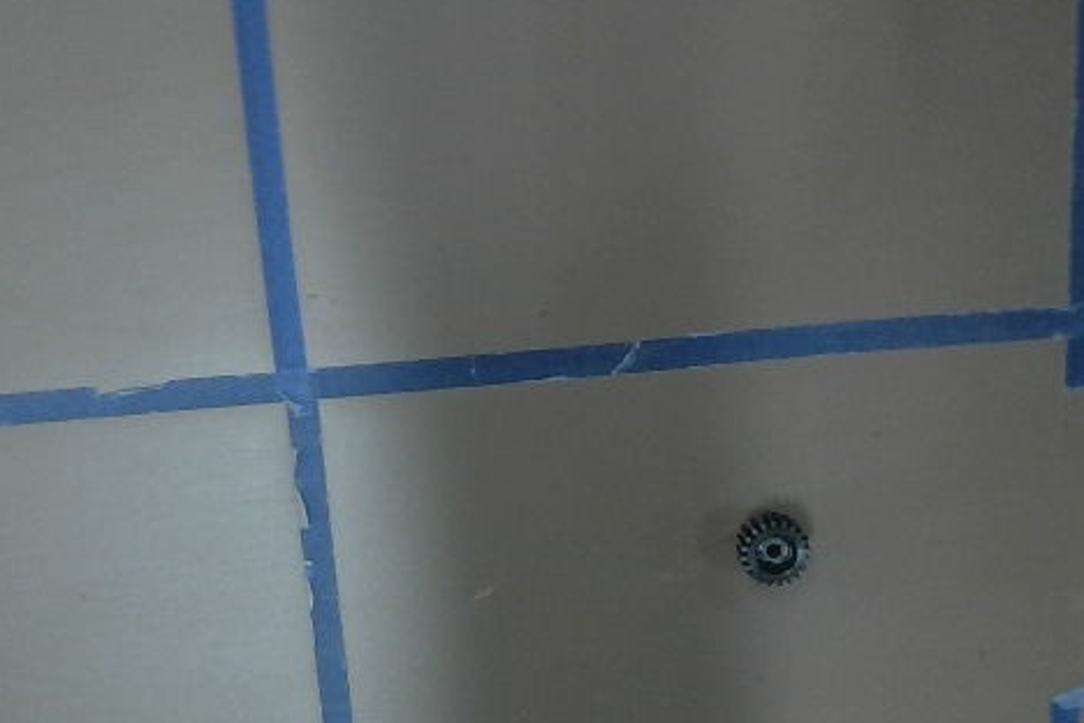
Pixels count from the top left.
The span of the gear at pixel (770, 541) from edge to edge is 2.2cm.
